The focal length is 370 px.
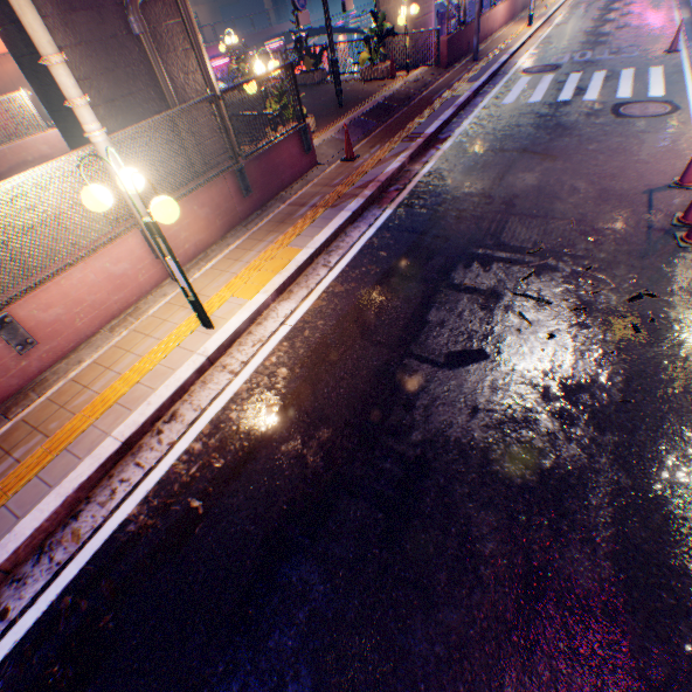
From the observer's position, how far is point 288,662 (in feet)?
9.16

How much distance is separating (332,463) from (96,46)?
299 inches

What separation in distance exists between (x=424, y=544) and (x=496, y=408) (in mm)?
1581

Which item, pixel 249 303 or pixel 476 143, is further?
pixel 476 143

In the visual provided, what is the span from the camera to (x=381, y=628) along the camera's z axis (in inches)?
112

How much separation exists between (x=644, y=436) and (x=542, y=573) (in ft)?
5.50

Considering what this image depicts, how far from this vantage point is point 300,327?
5436 mm

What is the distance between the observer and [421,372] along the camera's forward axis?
4.48 m

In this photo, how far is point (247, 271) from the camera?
636cm

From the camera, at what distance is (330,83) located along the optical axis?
1600 centimetres

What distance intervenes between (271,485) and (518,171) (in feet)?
26.0

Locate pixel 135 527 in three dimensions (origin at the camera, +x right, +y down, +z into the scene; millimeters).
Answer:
(-2066, 1778, 3725)

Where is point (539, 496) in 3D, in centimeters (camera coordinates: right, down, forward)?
(170, 131, 329)

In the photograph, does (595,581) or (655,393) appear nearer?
(595,581)

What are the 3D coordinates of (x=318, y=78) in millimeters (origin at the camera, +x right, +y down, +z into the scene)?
(-1182, -11629, 16052)

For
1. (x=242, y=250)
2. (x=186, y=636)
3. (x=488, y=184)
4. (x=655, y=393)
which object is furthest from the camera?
(x=488, y=184)

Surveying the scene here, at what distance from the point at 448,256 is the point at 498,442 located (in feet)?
11.1

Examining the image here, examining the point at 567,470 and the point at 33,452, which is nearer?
the point at 567,470

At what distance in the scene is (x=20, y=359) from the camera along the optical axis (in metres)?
5.00

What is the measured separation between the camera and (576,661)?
2530 mm

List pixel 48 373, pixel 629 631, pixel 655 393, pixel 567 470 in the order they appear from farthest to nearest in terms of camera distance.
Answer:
pixel 48 373 > pixel 655 393 > pixel 567 470 > pixel 629 631

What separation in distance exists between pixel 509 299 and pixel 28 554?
6091mm

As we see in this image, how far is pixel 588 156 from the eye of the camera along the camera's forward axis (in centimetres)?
783
